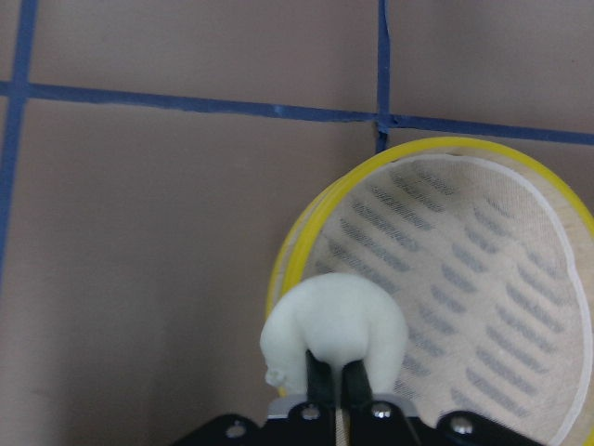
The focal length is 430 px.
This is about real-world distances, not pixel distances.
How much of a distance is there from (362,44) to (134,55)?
15.9 centimetres

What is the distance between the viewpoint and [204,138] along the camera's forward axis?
28.4 centimetres

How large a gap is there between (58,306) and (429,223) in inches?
8.93

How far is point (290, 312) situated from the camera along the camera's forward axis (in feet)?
0.527

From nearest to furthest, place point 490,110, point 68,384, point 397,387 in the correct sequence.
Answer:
point 397,387
point 68,384
point 490,110

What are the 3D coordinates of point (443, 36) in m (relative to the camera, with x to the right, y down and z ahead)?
(0.111, -0.145, 0.331)

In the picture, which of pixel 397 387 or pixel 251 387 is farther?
pixel 251 387

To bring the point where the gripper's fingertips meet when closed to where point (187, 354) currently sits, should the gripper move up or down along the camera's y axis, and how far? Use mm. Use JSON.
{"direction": "down", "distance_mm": 23}

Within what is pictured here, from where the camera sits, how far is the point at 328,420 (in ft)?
0.370

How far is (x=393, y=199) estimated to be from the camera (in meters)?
0.247

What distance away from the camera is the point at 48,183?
262 millimetres

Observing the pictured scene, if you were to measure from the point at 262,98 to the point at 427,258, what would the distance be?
15.2 cm

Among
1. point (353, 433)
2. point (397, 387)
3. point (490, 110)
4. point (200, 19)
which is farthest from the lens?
point (490, 110)

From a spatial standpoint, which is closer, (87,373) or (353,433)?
(353,433)

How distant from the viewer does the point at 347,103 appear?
0.308m

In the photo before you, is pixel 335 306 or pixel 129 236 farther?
pixel 129 236

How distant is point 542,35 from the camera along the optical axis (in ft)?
1.152

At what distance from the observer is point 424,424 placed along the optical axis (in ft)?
0.384

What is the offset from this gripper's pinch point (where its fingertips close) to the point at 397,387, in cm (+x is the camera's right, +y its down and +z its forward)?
(4.0, 3.0, 7.0)

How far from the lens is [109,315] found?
0.260 meters

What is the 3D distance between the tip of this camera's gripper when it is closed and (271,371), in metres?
0.024

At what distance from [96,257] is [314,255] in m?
0.137

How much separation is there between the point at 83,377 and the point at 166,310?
2.35 inches

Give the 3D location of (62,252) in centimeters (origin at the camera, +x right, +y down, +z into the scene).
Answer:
(-14.3, 1.7, 25.9)

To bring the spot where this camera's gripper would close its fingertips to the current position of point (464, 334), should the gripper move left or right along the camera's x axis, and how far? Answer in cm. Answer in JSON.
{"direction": "right", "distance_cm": 8.6}

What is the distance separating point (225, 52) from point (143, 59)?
5.4 cm

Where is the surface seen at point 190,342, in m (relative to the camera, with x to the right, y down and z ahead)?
(-0.068, 0.073, 0.268)
